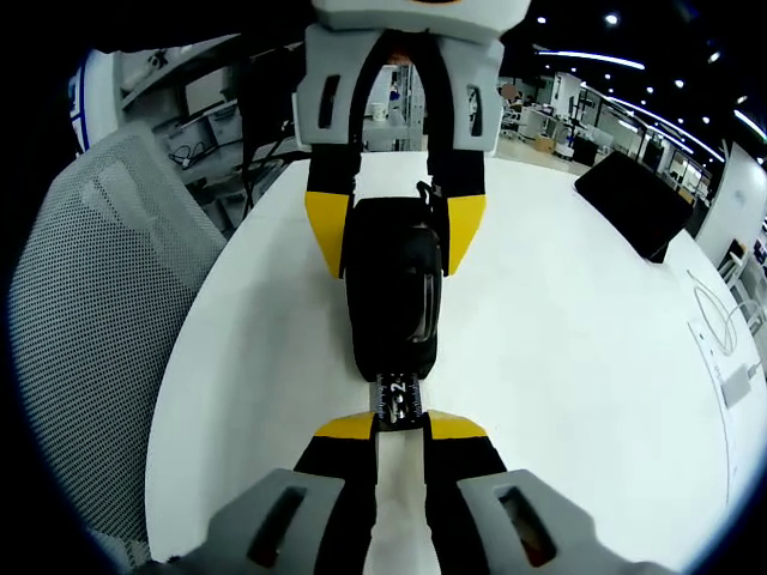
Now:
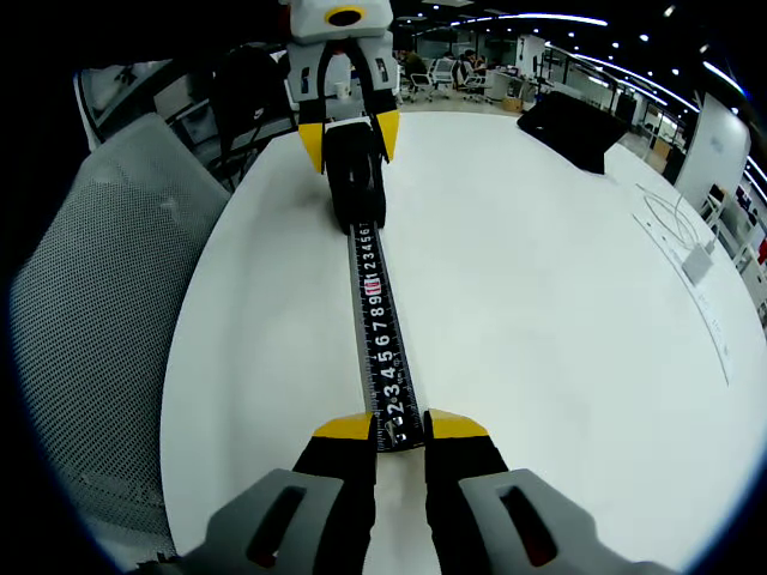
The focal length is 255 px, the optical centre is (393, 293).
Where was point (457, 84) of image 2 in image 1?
hidden
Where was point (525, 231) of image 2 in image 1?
[593, 380]
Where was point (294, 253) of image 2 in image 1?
[290, 388]
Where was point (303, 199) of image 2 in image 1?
[311, 283]
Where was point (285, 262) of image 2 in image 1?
[278, 402]
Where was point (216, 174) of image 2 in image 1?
[236, 180]
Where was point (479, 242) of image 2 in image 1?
[543, 405]
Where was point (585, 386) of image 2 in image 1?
out of view
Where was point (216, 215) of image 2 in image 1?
[205, 266]
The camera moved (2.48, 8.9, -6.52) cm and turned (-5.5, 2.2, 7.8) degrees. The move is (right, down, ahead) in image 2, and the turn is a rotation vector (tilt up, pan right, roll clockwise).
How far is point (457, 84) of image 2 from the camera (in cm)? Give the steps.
In image 1: hidden, so can't triangulate
Depth by eye ≈ 345.0 cm
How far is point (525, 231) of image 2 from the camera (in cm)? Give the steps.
In image 1: (593, 380)
Lens distortion: too large to triangulate
Depth by eye ≈ 21.3 cm
